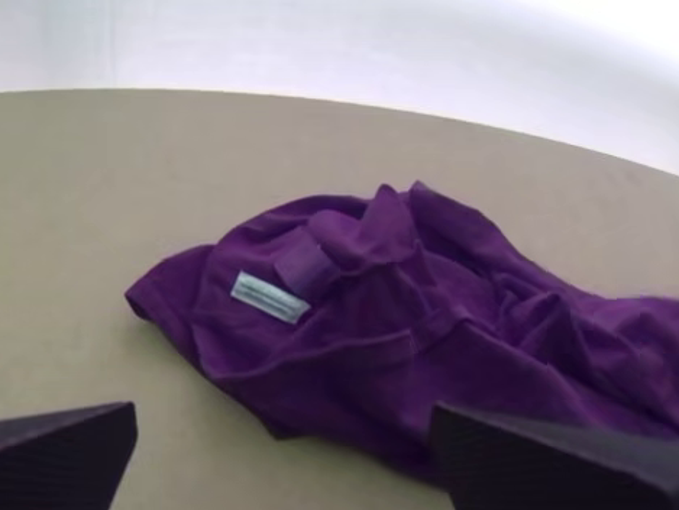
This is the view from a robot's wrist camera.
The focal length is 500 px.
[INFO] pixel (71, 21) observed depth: 0.43 m
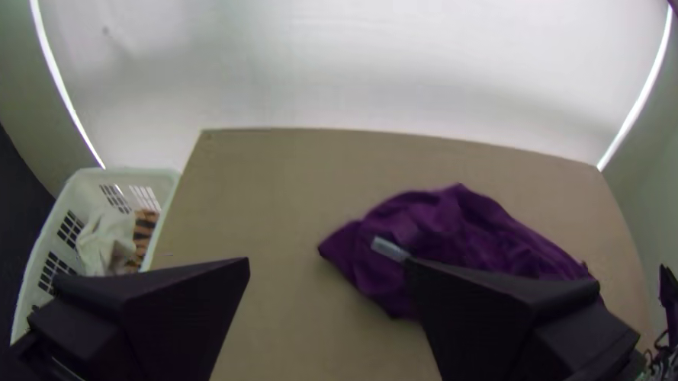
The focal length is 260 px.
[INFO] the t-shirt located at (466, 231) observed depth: 0.33 m
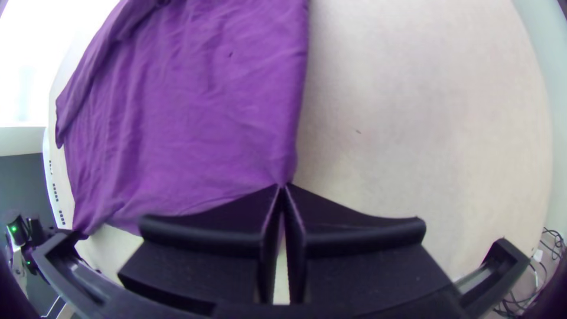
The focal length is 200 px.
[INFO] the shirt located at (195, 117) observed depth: 0.14 m
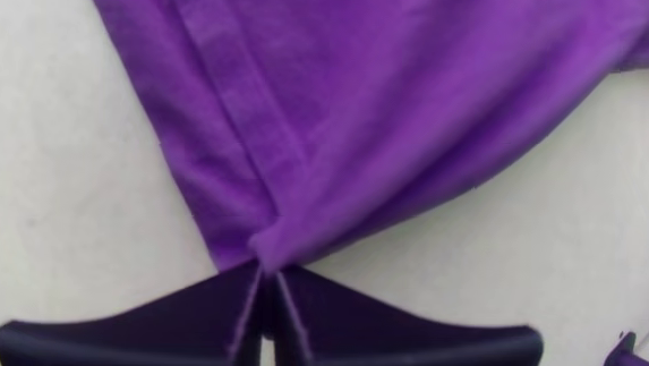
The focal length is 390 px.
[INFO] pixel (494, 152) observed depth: 0.16 m
